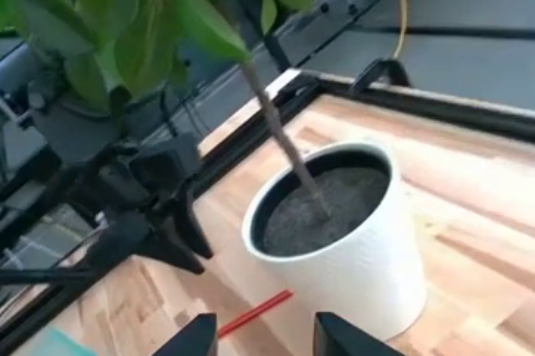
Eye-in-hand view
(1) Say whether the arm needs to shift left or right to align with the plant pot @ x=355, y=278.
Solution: right
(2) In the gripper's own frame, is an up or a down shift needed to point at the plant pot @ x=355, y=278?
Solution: down
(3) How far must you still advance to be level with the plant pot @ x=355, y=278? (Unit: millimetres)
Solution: 227
